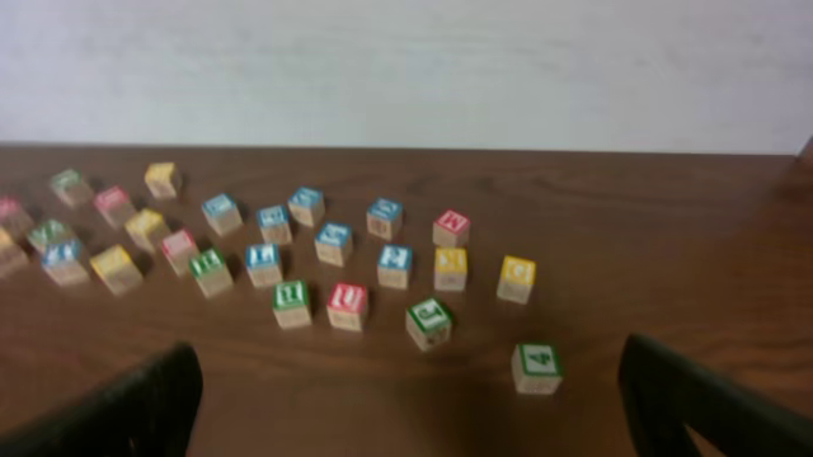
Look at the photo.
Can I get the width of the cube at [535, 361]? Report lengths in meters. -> Approximately 0.038 meters
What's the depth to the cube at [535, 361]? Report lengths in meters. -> Approximately 0.335 meters
